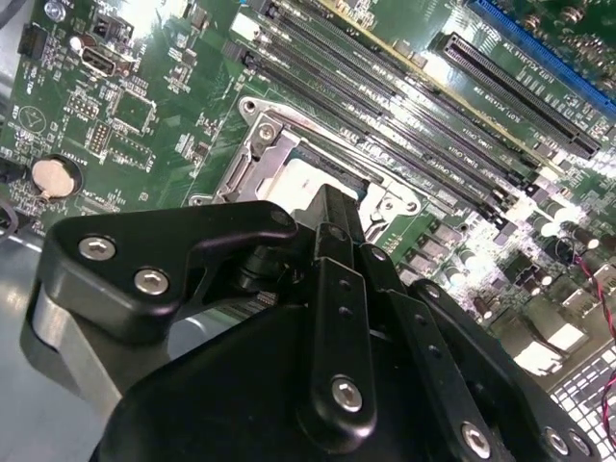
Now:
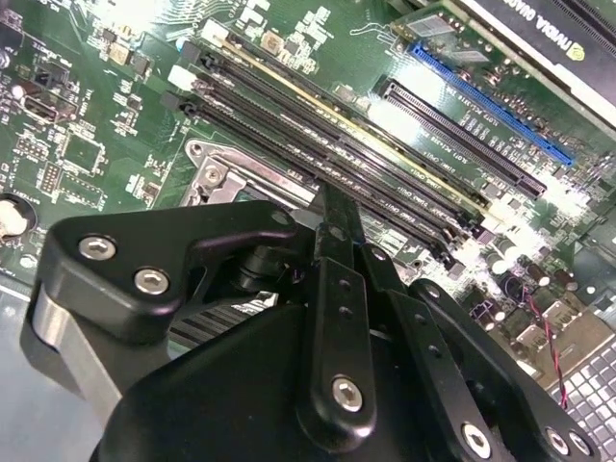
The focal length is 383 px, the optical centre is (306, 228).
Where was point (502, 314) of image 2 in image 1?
[549, 278]
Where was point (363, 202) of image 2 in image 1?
[415, 162]
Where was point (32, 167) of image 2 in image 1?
[81, 126]
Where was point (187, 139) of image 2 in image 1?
[240, 96]
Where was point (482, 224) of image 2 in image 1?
[535, 183]
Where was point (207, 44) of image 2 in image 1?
out of view
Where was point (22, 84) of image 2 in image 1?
[79, 36]
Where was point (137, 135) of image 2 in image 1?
[189, 92]
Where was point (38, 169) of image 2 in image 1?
[88, 128]
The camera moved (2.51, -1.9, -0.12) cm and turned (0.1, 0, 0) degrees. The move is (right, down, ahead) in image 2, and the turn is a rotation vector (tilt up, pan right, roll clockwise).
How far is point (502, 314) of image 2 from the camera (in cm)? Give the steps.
Same point in image 1: (549, 278)
Lens distortion: small
With the camera's turn undone = (549, 278) rotated by (-0.1, 0, 0) degrees = (549, 279)
Shift in x = 549 - 502 = 47 px
Pixels from centre = 549 - 306 = 243 px
Depth = (focal length × move right - pixels from centre × move ahead) / shift = (383 × 2.51 - 243 × (-0.12)) / 47 = (961.33 - (-29.16)) / 47 = 990.49 / 47 = 21.1 cm
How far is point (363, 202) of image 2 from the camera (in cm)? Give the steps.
Same point in image 1: (415, 162)
Lens distortion: small
With the camera's turn undone = (415, 162) rotated by (-0.1, 0, 0) degrees = (415, 163)
Shift in x = 415 - 363 = 52 px
Pixels from centre = 415 - 306 = 109 px
Depth = (focal length × move right - pixels from centre × move ahead) / shift = (383 × 2.51 - 109 × (-0.12)) / 52 = (961.33 - (-13.08)) / 52 = 974.41 / 52 = 18.7 cm
